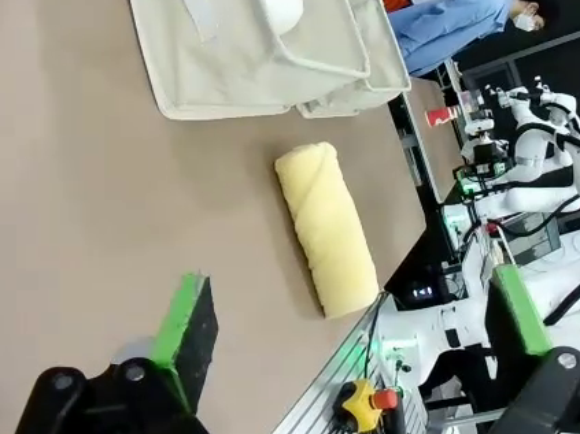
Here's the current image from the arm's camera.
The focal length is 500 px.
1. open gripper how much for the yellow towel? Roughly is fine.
Roughly 8 cm.
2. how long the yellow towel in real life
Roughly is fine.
Approximately 21 cm.
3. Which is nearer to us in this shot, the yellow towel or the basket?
Looks like the basket.
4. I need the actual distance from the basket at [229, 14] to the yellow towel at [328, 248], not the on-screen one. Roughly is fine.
Around 30 cm.
